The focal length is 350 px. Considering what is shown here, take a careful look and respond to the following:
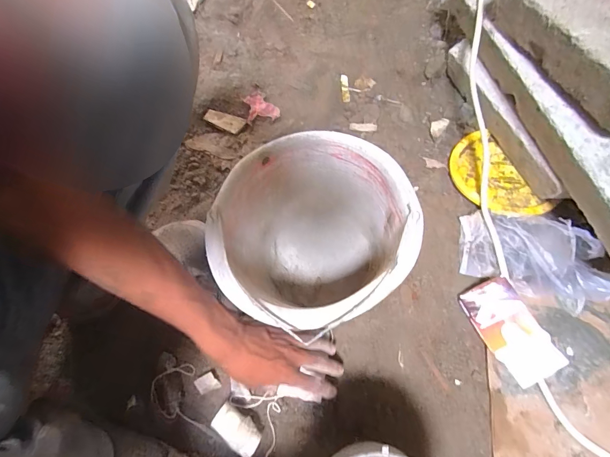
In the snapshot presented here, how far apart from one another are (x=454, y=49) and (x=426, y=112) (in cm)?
12.2

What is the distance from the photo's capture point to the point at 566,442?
17.32 inches

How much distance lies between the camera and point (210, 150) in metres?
0.688

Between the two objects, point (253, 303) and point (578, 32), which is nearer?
point (253, 303)

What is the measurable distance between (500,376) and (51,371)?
65.4 centimetres

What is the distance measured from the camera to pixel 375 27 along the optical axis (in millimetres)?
812

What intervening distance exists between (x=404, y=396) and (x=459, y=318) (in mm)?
137

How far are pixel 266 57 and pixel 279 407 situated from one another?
71.2 centimetres

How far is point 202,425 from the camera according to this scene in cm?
47.4

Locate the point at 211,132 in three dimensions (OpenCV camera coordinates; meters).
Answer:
(-0.187, -0.193, 0.709)

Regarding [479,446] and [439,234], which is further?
[439,234]

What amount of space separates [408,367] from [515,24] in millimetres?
517

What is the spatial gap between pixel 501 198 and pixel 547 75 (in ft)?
0.636

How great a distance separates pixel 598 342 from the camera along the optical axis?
47.2 centimetres

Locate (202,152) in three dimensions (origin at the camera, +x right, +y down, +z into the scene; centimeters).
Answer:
(-19.9, -14.8, 68.4)

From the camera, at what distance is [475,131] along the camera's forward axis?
660 mm

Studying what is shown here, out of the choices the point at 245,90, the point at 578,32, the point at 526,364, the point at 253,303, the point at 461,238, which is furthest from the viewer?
the point at 245,90

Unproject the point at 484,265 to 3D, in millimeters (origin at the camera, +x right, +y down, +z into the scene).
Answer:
(276, 56, 531)

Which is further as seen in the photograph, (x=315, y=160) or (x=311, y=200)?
(x=311, y=200)

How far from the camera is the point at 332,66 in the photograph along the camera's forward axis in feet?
2.471

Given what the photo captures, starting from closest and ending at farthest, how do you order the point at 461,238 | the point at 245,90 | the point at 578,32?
1. the point at 578,32
2. the point at 461,238
3. the point at 245,90

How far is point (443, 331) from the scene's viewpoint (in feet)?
1.656

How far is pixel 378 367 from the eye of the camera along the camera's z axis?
0.491 metres
